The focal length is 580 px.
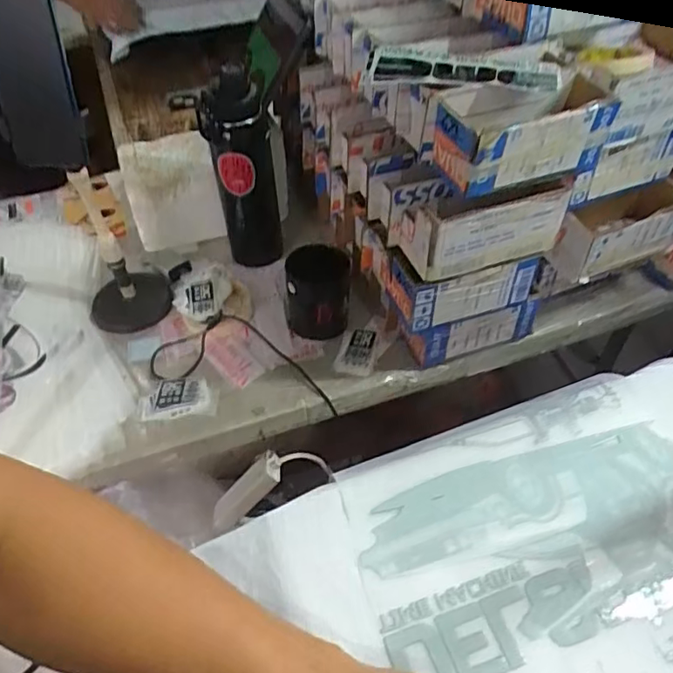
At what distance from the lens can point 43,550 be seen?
0.288m

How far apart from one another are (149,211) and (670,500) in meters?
0.737

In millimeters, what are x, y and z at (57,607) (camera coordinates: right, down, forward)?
(-141, 137, 292)

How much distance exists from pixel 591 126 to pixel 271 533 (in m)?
0.449

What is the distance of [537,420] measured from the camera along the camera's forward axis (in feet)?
1.655

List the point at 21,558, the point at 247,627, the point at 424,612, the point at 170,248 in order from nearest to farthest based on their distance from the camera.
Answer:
the point at 21,558, the point at 247,627, the point at 424,612, the point at 170,248

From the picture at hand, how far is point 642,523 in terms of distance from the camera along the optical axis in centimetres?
43.8

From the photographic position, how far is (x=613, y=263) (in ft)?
2.309

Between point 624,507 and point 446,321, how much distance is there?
0.910ft

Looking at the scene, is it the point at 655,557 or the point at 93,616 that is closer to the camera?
the point at 93,616

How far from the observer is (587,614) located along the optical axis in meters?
0.396

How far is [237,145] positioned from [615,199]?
48.6 centimetres

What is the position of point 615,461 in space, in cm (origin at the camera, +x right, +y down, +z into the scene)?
(22.9, 10.3, 47.4)

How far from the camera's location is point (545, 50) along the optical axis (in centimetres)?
58.2

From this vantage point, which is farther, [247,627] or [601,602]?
[601,602]

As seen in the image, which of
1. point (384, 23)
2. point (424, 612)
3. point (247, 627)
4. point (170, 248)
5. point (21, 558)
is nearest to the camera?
point (21, 558)

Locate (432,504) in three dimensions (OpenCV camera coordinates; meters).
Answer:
(0.076, 0.132, 0.454)

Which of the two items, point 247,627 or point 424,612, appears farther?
point 424,612

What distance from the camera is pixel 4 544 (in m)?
0.280

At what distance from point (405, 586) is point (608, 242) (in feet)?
1.534

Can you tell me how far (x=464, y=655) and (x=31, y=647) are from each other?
26.0cm

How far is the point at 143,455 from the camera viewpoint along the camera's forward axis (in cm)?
65.8

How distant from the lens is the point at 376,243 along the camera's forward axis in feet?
2.240
